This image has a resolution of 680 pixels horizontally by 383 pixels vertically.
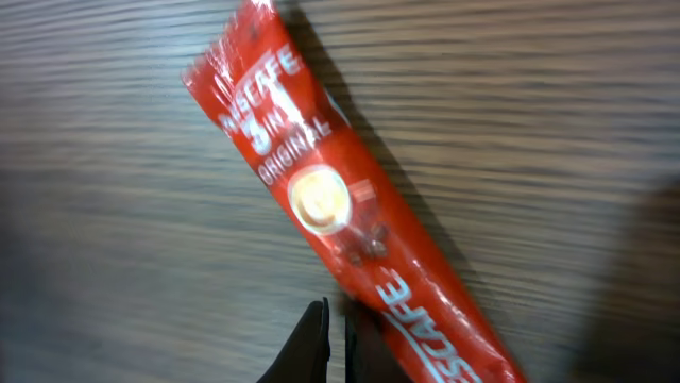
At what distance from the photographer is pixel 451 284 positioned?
0.084m

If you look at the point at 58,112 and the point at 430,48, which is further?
the point at 58,112

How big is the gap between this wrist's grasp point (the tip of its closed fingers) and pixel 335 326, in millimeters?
12

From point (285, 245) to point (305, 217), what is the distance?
2.2 centimetres

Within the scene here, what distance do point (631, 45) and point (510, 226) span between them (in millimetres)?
46

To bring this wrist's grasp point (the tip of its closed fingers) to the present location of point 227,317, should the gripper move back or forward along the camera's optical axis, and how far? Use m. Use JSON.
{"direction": "forward", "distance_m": 0.021}

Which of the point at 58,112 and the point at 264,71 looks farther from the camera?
the point at 58,112

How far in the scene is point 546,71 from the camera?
7.7 centimetres

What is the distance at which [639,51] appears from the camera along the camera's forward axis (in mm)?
71

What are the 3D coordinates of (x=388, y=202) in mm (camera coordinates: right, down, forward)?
(12, 3, 83)

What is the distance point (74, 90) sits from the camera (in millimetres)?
116

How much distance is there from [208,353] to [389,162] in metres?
0.093

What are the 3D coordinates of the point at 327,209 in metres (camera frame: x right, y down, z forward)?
(-0.002, 0.004, 0.084)

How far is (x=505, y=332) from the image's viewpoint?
0.296 feet

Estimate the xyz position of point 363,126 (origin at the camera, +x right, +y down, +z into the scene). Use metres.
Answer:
(0.007, -0.017, 0.091)

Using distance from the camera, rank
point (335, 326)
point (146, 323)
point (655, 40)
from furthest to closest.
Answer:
point (146, 323) → point (335, 326) → point (655, 40)

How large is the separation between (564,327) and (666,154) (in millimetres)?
46

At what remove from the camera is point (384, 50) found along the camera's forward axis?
8.6cm

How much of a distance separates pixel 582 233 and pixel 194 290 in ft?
0.379

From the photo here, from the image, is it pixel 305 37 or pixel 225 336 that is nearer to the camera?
pixel 305 37

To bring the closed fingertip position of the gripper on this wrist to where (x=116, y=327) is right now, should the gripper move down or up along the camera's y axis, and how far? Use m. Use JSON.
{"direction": "down", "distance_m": 0.018}

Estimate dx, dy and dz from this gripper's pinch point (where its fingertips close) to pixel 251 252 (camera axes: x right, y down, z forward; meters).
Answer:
(-0.027, -0.015, 0.013)

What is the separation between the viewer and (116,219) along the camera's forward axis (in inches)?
4.79

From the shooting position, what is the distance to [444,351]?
0.282ft

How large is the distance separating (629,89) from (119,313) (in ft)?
0.560

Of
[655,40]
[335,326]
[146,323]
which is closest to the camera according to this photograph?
[655,40]

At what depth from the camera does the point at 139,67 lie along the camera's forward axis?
107 millimetres
